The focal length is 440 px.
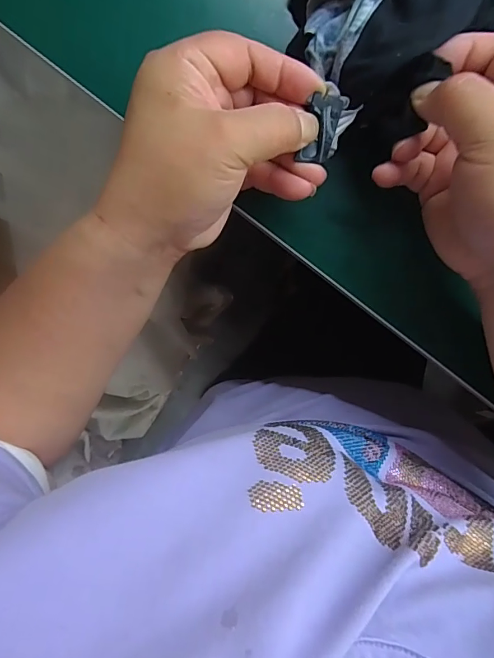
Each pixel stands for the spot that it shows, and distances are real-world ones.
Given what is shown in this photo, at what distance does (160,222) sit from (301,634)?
0.171m

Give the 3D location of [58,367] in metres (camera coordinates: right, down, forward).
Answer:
(-0.102, 0.021, 0.237)

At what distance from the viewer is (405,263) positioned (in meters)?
0.281

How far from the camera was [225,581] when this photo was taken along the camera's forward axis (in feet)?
0.518

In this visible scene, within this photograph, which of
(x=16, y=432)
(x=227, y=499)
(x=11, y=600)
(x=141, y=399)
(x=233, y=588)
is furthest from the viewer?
(x=141, y=399)

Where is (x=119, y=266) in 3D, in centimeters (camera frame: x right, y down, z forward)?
(-6.3, -3.1, 21.5)

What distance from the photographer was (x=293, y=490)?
19.6cm

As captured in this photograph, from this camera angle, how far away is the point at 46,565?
0.144 metres

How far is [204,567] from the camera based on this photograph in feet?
0.527

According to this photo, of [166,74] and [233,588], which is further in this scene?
[166,74]

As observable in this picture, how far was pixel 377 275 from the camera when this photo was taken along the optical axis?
0.934 ft

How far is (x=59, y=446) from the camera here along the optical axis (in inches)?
10.91

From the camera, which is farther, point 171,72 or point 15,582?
point 171,72

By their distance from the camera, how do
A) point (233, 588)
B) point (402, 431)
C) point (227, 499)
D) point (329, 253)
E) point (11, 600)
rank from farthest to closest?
point (402, 431) > point (329, 253) > point (227, 499) > point (233, 588) > point (11, 600)

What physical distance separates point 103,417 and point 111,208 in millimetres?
684

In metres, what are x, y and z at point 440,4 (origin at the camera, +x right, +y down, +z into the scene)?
(0.093, -0.156, 0.210)

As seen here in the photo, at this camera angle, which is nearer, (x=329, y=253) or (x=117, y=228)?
(x=117, y=228)

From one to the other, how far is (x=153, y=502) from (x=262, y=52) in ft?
0.690

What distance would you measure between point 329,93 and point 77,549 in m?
0.233

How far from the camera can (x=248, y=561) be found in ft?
0.543

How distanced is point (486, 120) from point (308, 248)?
4.66 inches

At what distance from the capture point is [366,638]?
0.541ft
